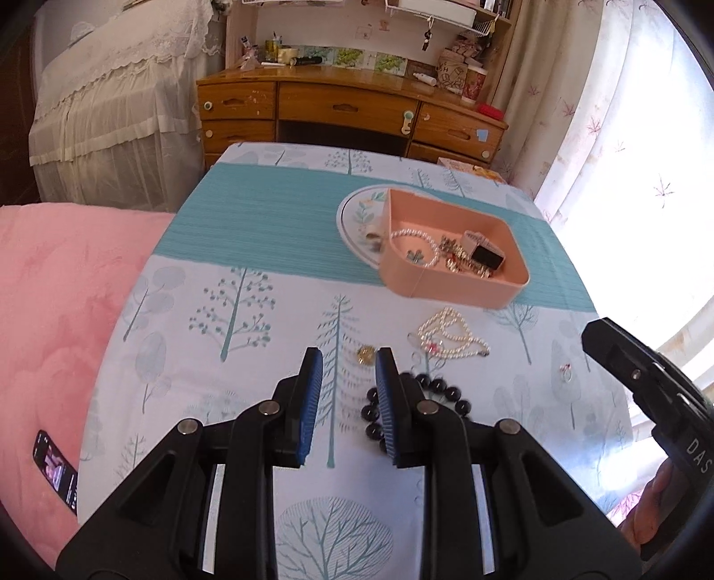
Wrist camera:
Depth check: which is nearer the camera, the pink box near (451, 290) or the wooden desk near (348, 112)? The pink box
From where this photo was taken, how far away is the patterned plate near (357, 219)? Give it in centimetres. About 36.1 centimetres
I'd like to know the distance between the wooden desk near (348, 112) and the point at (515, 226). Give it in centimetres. About 71.5 centimetres
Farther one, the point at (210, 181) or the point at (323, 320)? The point at (210, 181)
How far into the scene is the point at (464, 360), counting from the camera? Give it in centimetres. About 24.7 centimetres
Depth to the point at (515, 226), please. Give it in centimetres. About 42.2 centimetres
